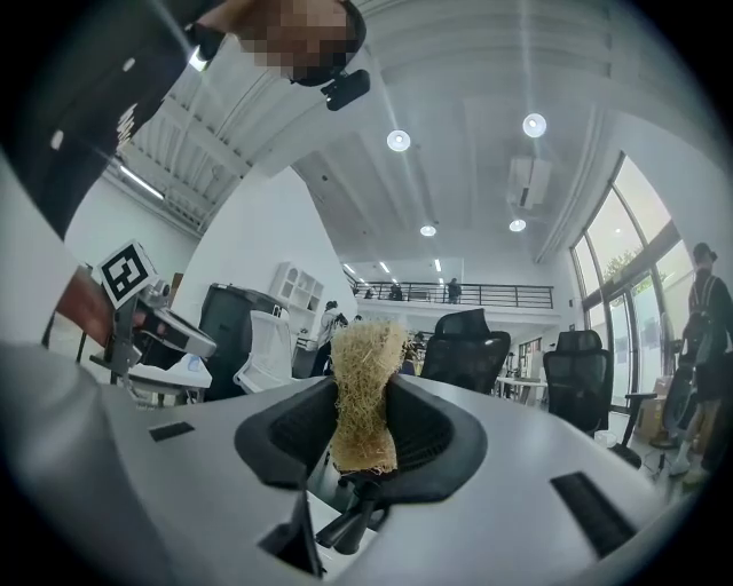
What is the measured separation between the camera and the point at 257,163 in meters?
1.556

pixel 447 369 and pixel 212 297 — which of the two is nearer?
pixel 447 369

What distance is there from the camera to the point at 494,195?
3724 millimetres

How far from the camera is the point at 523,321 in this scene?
383.3 centimetres

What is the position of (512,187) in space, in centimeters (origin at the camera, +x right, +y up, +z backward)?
(367.8, 251.2, -315.1)

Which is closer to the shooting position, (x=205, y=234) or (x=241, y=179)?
(x=205, y=234)

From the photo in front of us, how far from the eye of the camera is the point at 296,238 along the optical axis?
303.9 centimetres

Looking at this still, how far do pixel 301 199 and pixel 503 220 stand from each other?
5.532 meters

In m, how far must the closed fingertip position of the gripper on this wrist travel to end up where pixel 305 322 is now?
3.224

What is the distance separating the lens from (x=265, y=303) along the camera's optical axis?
130.1 centimetres

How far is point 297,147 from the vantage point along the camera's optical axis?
1.286 metres

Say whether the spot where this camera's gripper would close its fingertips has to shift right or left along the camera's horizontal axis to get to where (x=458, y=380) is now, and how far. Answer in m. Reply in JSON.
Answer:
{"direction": "right", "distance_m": 0.473}

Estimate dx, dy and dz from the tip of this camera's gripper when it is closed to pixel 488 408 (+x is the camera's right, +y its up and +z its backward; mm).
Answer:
(56, 6, 55)

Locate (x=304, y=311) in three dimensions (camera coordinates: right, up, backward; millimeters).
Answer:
(-1098, -433, -3056)

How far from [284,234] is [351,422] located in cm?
320.3

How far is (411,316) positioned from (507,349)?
5.531 metres

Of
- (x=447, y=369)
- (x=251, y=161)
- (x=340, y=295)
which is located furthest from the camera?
(x=340, y=295)

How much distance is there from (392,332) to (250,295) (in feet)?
4.663

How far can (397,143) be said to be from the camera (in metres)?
2.992

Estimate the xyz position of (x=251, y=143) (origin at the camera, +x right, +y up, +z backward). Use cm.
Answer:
(-127.5, 163.8, -140.8)

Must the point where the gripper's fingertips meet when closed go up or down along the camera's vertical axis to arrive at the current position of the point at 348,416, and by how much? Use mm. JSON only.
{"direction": "down", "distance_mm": 25}

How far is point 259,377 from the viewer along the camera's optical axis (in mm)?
930

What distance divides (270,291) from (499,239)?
658.5 cm

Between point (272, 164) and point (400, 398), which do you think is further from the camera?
point (272, 164)

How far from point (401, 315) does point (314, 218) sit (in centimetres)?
438.7

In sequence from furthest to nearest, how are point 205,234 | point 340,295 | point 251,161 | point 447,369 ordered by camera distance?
point 340,295 > point 251,161 > point 205,234 > point 447,369

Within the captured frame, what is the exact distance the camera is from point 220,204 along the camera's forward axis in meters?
2.145
